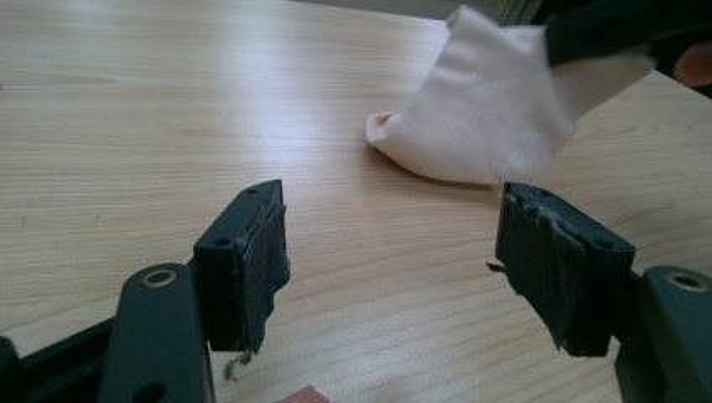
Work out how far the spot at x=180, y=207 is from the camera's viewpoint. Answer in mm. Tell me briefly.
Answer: Measured from the camera, the spot at x=180, y=207 is 155 mm away.
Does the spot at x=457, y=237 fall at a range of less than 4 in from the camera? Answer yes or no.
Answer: no
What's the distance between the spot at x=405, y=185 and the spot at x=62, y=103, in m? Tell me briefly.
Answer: The estimated distance from the spot at x=62, y=103 to the spot at x=405, y=185 is 0.183 m.
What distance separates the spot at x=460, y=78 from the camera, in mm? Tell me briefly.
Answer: The camera sees the spot at x=460, y=78 at a depth of 181 mm.
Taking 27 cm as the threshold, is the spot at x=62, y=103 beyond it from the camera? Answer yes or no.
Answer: no
